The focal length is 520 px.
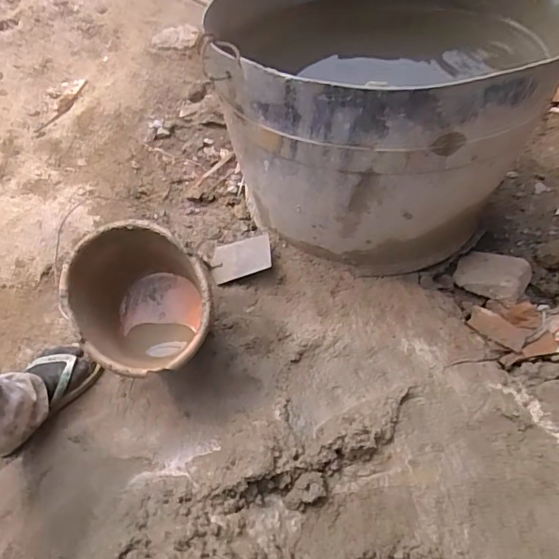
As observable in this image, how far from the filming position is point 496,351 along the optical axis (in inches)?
40.44

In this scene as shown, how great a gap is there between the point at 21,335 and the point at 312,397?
2.039 feet

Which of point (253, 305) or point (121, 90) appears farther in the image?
point (121, 90)

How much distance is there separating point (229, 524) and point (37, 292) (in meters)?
0.639

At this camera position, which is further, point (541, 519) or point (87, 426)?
point (87, 426)

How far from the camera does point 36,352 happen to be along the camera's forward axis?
104.8 cm

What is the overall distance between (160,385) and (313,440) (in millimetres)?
316

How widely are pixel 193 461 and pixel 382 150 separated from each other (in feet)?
2.088

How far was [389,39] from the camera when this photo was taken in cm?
112.1

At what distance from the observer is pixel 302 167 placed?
3.017 feet

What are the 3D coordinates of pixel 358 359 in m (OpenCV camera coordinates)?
(0.150, 0.155, 1.003)

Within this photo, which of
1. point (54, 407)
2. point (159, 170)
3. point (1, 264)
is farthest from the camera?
point (159, 170)

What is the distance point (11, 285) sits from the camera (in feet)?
3.618

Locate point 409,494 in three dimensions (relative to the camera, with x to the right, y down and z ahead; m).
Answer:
(0.217, 0.364, 0.879)

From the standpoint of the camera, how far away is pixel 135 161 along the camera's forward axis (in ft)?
4.137

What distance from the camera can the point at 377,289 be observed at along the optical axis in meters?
1.069

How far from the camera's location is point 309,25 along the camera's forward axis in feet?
3.656

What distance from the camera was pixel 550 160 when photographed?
1.340 m

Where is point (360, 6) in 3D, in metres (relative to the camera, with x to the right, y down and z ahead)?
(0.165, -0.563, 1.096)

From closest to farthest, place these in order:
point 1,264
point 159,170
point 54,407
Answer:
point 54,407, point 1,264, point 159,170

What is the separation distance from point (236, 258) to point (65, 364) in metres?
0.399

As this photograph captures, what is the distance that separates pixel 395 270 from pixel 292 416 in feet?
1.196

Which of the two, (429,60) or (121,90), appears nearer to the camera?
(429,60)
